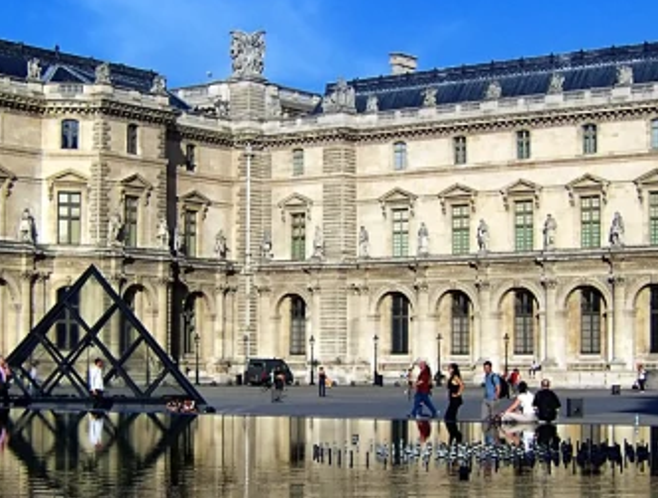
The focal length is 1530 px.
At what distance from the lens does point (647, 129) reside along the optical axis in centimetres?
7250

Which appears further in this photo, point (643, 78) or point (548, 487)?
point (643, 78)

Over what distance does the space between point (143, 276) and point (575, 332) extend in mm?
21100

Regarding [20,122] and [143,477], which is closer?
[143,477]

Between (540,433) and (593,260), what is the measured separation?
37.5m

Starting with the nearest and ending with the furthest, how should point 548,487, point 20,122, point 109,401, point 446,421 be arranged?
point 548,487
point 446,421
point 109,401
point 20,122

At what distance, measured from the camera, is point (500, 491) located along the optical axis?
2198 centimetres

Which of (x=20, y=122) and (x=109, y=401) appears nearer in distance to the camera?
(x=109, y=401)

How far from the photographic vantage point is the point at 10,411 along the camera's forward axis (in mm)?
47579

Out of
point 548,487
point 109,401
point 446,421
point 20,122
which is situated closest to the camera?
point 548,487

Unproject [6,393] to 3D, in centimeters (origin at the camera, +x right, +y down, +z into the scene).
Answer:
(-1057, 475, 5005)

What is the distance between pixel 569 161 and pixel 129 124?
21514 mm

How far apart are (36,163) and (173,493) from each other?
2096 inches

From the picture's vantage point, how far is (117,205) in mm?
73876

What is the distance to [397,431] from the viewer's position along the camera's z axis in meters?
37.0

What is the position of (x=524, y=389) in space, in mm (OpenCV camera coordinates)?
(4700, 3390, 36837)

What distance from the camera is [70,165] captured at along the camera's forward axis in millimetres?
73471

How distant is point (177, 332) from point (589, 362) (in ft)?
67.7

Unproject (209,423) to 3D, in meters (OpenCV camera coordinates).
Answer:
(-3.22, 4.68, 40.99)

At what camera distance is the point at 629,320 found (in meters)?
71.7

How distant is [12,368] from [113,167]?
23.8 meters

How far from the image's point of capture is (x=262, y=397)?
6009cm

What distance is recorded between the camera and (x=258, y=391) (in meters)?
67.6
